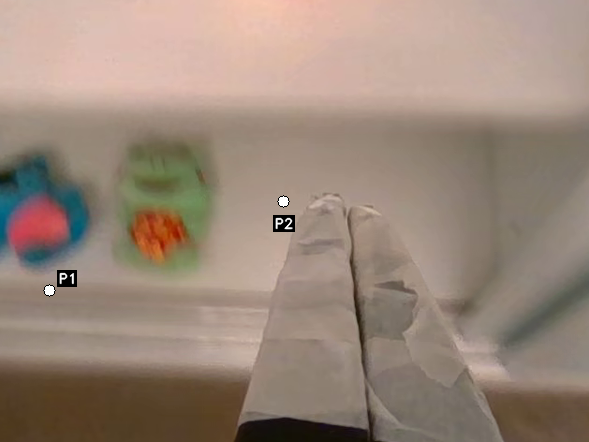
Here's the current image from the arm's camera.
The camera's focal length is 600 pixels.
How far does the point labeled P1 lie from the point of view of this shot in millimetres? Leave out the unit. 814
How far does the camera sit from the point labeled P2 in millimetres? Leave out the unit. 851
